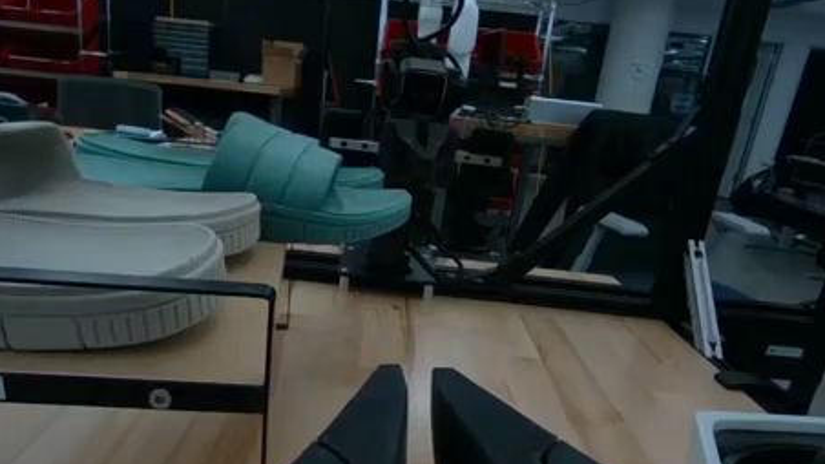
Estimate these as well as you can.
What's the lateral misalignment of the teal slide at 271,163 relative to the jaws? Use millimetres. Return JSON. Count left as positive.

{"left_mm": 71}

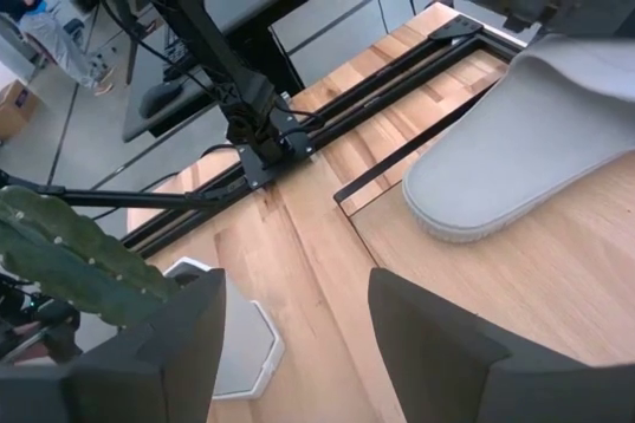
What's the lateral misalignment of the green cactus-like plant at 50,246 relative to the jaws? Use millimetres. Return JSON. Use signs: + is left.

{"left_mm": 168}

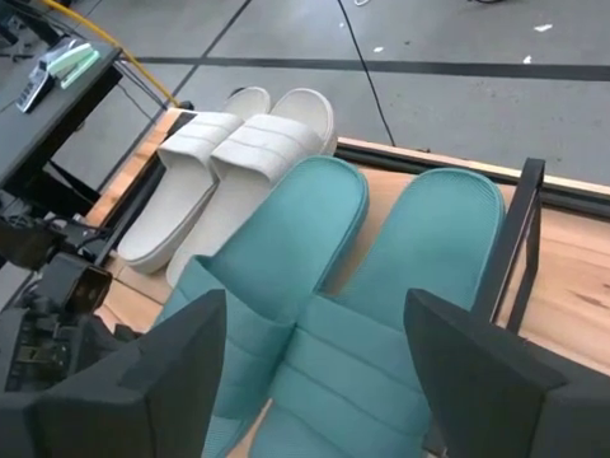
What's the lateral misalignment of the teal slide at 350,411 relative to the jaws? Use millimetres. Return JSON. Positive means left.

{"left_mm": -28}

